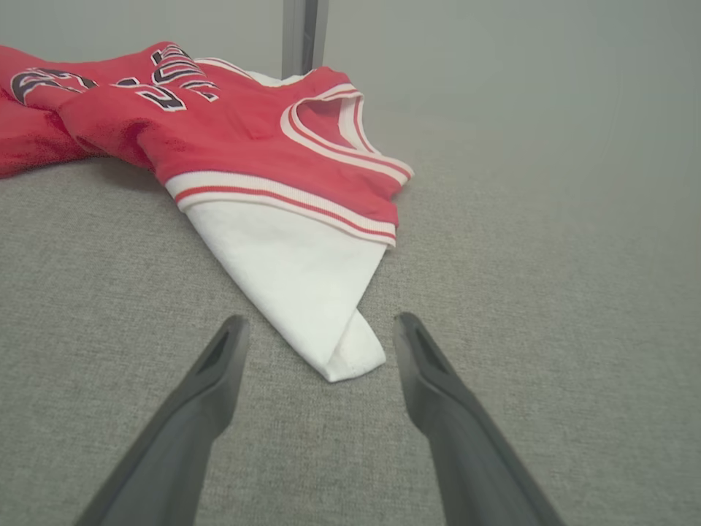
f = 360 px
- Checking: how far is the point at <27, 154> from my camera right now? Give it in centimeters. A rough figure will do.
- 19 cm
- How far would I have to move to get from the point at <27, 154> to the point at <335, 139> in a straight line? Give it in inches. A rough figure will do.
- 8 in
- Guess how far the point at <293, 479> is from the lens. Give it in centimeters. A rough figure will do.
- 12 cm
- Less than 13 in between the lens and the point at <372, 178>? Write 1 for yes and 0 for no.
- 1
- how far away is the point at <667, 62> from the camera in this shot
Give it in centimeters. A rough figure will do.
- 63 cm
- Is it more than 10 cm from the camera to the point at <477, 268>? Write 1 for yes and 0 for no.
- 1
